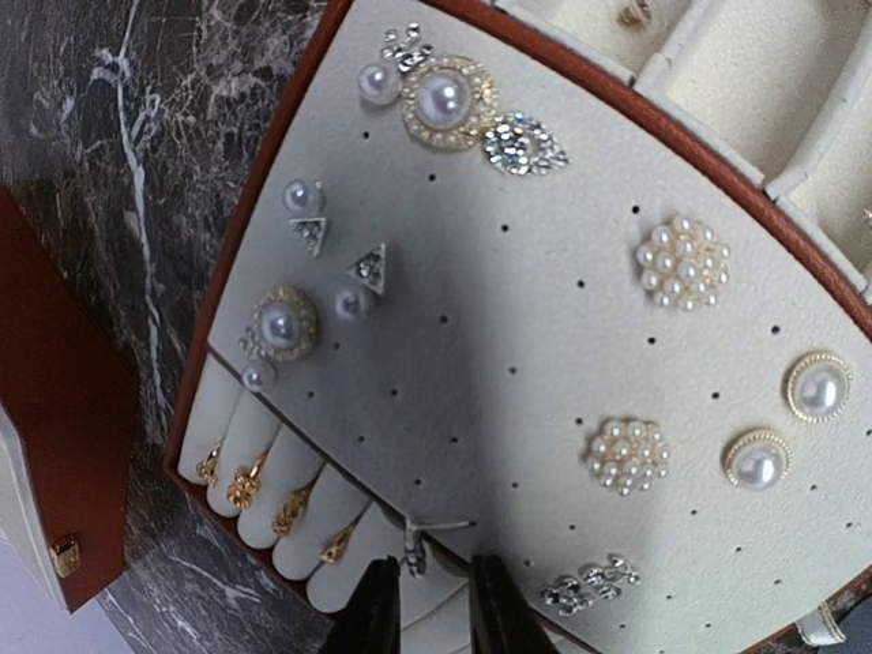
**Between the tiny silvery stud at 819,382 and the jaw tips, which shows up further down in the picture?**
In the picture, the jaw tips appear further down.

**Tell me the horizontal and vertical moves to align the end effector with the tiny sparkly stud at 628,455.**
3.1 centimeters right and 4.0 centimeters up, then it's aligned.

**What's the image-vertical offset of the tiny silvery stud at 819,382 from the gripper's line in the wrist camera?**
5.8 centimeters up in the tool frame.

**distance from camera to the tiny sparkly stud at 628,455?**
Looks like 7.0 centimeters.

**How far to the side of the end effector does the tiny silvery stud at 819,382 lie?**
5.9 centimeters right, approximately.

